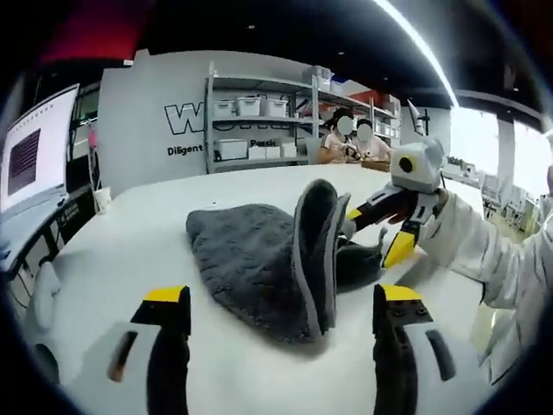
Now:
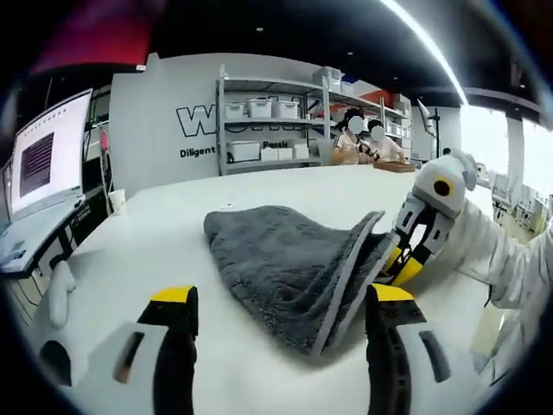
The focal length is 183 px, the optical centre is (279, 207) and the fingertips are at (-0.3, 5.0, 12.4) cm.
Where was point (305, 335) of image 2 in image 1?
[293, 334]
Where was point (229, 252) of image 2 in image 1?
[211, 252]
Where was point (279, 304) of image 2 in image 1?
[264, 307]
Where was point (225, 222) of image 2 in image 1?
[208, 221]
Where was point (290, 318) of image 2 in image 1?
[277, 320]
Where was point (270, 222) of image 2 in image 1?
[253, 221]
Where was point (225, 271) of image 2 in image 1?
[207, 275]
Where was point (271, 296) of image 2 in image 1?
[256, 298]
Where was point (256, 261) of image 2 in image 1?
[238, 262]
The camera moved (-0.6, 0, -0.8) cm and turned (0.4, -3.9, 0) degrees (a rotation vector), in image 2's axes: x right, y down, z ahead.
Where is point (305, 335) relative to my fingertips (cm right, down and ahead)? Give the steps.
Match in image 1: (293, 334)
Lens distortion: too large to triangulate
Depth ≈ 12.3 cm
Right of the camera ≈ 2.1 cm
Down from the camera ≈ 10.5 cm
From the fingertips = (right, down, depth) − fingertips = (2.1, 10.5, 12.3) − (-0.3, 5.0, 12.4) = (2.4, 5.5, -0.1) cm
Is that point where the fingertips would close? no
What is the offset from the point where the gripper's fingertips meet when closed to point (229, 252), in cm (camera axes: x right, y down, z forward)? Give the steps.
Match in image 1: (211, 252)
Lens distortion: small
Corrected for the turn = (211, 252) rotated by (-0.4, 3.9, 0) degrees = (225, 252)
Parallax in x = 225 − 229 = -4 px, too small to triangulate
Depth ≈ 24.6 cm
Right of the camera ≈ -7.1 cm
Down from the camera ≈ 6.3 cm
From the fingertips = (right, down, depth) − fingertips = (-7.1, 6.3, 24.6) − (-0.3, 5.0, 12.4) = (-6.8, 1.3, 12.2) cm
Is that point where the fingertips would close? no
